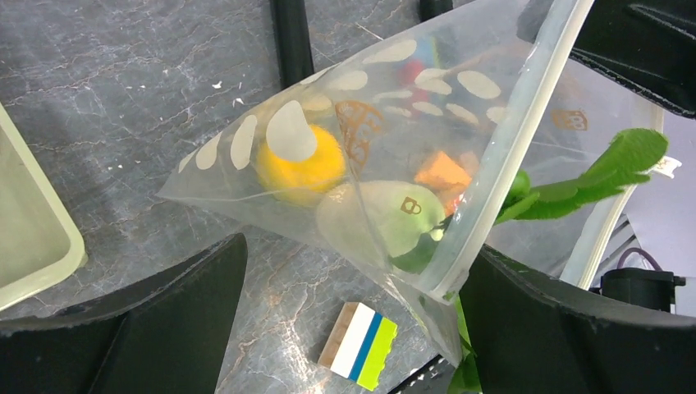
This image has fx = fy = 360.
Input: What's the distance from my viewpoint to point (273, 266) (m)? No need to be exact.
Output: Somewhere near 0.33 meters.
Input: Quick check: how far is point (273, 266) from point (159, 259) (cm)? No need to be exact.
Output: Roughly 10 centimeters.
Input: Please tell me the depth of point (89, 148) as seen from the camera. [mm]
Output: Close to 285 millimeters.
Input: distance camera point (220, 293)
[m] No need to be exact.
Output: Depth: 0.12 meters.
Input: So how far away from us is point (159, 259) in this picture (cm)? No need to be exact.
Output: I'd say 29 centimeters.
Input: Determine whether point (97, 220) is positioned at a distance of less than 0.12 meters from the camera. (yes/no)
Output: No
